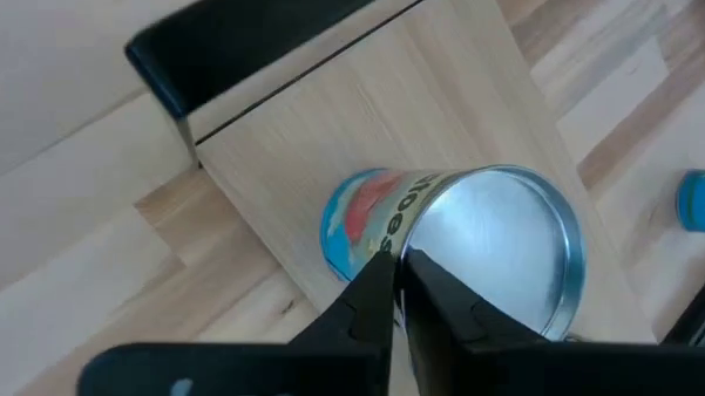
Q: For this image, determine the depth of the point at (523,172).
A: 4.8 in
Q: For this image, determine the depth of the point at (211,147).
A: 6.8 in
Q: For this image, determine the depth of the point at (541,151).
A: 9.4 in
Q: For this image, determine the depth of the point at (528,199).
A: 5.1 in
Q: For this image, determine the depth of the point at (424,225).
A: 4.8 in
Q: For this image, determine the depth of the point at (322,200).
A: 7.6 in
